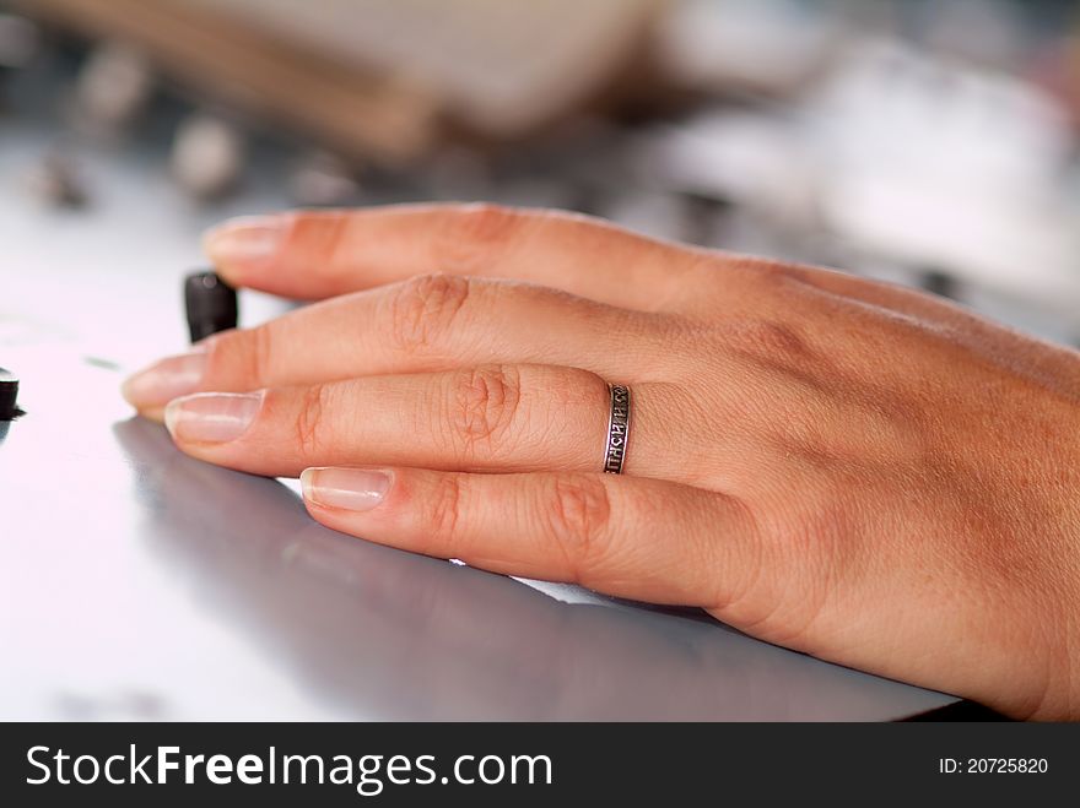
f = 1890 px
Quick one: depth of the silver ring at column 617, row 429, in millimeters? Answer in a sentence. The estimated depth of the silver ring at column 617, row 429 from the camera is 337 millimeters.
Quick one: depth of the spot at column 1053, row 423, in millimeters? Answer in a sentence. The estimated depth of the spot at column 1053, row 423 from the camera is 362 millimeters.
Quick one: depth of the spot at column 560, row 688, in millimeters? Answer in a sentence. The estimated depth of the spot at column 560, row 688 from the camera is 291 millimeters.
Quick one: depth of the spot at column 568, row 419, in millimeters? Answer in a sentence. The estimated depth of the spot at column 568, row 419 from the camera is 337 millimeters.
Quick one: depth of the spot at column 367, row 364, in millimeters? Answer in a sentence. The estimated depth of the spot at column 367, row 364 from the camera is 356 millimeters.
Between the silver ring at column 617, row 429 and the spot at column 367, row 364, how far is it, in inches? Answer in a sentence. Taking depth into account, the spot at column 367, row 364 and the silver ring at column 617, row 429 are 2.0 inches apart.
